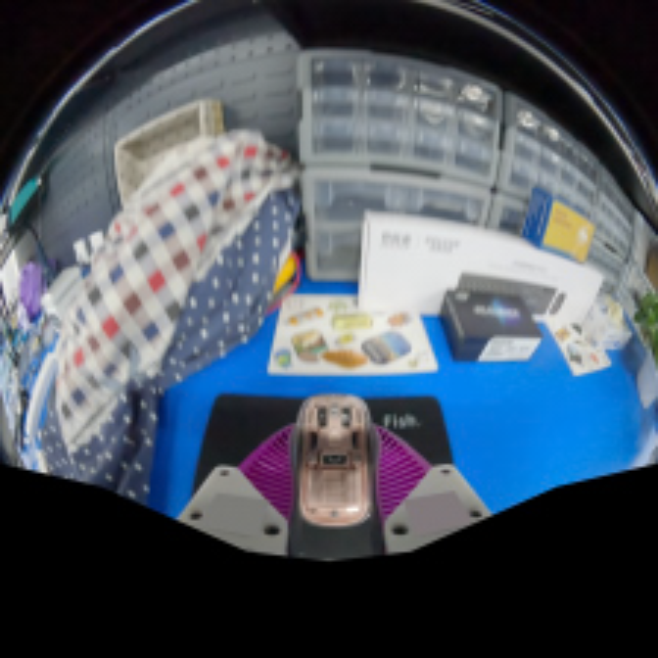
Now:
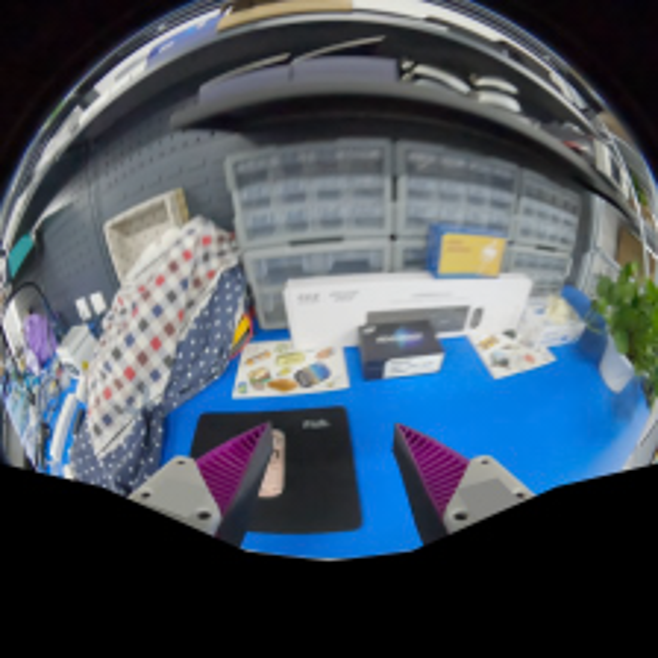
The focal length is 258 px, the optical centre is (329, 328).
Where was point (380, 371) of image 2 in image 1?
[478, 351]
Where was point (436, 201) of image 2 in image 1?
[537, 165]
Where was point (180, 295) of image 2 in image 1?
[205, 213]
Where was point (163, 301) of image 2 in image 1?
[177, 217]
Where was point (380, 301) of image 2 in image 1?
[481, 260]
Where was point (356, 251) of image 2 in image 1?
[454, 194]
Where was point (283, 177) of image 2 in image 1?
[375, 86]
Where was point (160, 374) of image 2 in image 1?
[158, 330]
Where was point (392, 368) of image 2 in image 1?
[490, 349]
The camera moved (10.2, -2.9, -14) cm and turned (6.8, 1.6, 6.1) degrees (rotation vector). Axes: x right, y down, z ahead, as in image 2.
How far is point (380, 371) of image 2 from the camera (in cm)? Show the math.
Match in image 1: (478, 351)
Lens distortion: too large to triangulate
Estimated depth ~ 43.8 cm
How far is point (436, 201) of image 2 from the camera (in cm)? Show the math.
Match in image 1: (537, 165)
Lens distortion: too large to triangulate
Estimated depth ~ 41.1 cm
